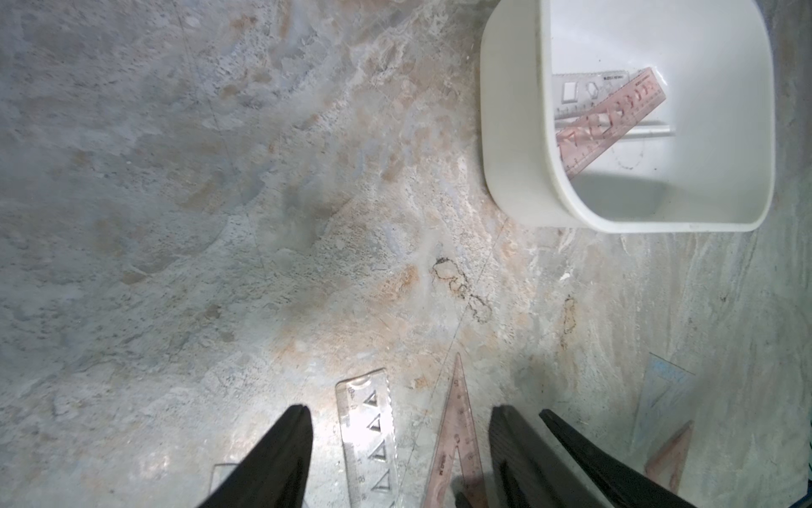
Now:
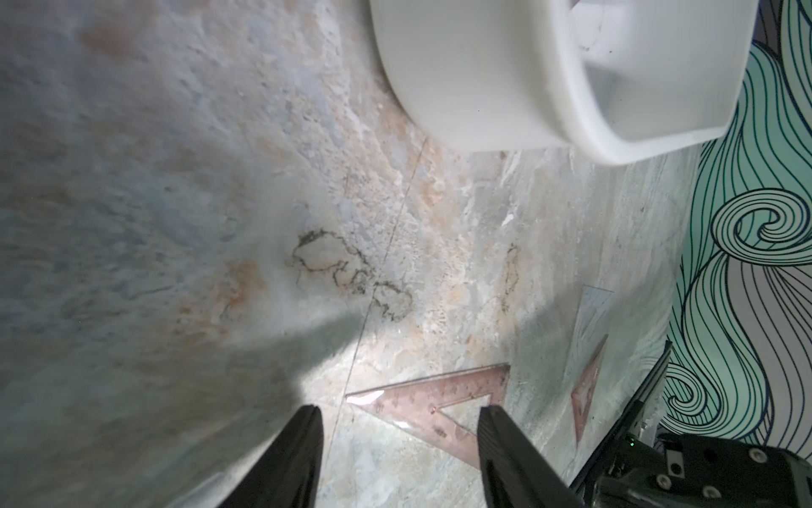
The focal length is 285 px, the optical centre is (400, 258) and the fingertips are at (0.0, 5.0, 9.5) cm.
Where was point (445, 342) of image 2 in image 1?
[513, 352]
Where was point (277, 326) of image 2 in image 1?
[420, 302]
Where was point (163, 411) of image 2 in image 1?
[371, 326]
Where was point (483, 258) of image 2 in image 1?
[544, 299]
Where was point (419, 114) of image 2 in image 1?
[503, 205]
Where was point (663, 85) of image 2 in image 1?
[704, 192]
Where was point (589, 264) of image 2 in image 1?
[655, 335]
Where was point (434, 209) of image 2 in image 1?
[509, 259]
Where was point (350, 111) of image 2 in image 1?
[467, 202]
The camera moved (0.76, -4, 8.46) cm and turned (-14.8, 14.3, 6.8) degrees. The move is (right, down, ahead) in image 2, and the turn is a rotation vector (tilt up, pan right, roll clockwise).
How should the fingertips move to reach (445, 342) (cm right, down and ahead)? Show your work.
Same point in image 1: (513, 352)
Lens distortion: small
Without the rotation = (513, 352) rotated by (14.8, -14.3, -6.8) degrees = (438, 263)
Parallax in y = 263 - 342 = -79 px
Pixels from centre = 263 - 258 = 5 px
Depth = (focal length * move down - pixels from centre * move ahead) / parallax = (285 * (-4) - 5 * 8.46) / (-79) = (-1140 - 42.3) / (-79) = -1182.3 / (-79) = 15.0 cm
Right of the camera: about 2.4 cm
Down from the camera: about 4.1 cm
From the fingertips = (right, down, depth) - fingertips = (2.4, 4.1, 15.0) - (0.0, 5.0, 9.5) = (2.4, -0.9, 5.5) cm
Between the fingers? no
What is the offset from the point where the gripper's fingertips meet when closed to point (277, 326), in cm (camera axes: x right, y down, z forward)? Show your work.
Same point in image 1: (420, 302)
Lens distortion: small
Without the rotation = (420, 302) rotated by (14.8, -14.3, -6.8) degrees = (349, 229)
Parallax in y = 229 - 326 = -97 px
Pixels from centre = 229 - 258 = -29 px
Depth = (focal length * move down - pixels from centre * move ahead) / parallax = (285 * (-4) - (-29) * 8.46) / (-97) = (-1140 - (-245.34)) / (-97) = -894.66 / (-97) = 9.2 cm
Right of the camera = (x - centre x) * depth / focal length = (277 - 400) * 9.2 / 285 = -4.0 cm
Down from the camera = (y - centre y) * depth / focal length = (326 - 258) * 9.2 / 285 = 2.2 cm
From the fingertips = (right, down, depth) - fingertips = (-4.0, 2.2, 9.2) - (0.0, 5.0, 9.5) = (-4.0, -2.8, -0.3) cm
Between the fingers? no
